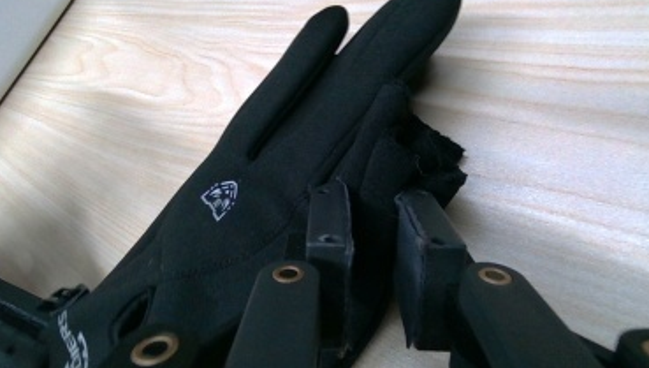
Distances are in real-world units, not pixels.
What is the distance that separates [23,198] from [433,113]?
0.893 ft

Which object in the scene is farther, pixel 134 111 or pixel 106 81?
pixel 106 81

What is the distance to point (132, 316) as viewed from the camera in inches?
4.65

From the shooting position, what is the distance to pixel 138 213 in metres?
0.194

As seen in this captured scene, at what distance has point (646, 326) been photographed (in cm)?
8.8

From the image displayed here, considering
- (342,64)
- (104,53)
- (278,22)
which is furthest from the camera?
(104,53)

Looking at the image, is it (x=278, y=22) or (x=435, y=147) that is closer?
(x=435, y=147)

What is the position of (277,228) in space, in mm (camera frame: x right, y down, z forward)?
(-14, 13, 110)

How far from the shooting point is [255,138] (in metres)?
0.127

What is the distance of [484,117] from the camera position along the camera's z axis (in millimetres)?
128

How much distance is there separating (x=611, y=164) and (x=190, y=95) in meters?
0.193

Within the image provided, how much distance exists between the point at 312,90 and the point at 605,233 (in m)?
0.095

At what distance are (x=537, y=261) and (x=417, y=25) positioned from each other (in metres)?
0.074

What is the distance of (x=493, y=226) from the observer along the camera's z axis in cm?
11.2

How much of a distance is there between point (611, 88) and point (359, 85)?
0.075m

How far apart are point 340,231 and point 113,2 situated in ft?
1.124

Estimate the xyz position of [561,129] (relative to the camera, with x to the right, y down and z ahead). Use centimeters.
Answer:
(7.2, -1.7, 11.4)

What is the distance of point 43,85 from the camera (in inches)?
12.52

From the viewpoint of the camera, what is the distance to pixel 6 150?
30.1 centimetres

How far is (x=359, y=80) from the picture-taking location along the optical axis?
4.56 inches

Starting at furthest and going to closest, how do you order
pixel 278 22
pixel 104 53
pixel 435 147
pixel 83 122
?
pixel 104 53 → pixel 83 122 → pixel 278 22 → pixel 435 147

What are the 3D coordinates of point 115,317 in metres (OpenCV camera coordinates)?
(-0.063, 0.040, 0.116)

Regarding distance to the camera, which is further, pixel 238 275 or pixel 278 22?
pixel 278 22
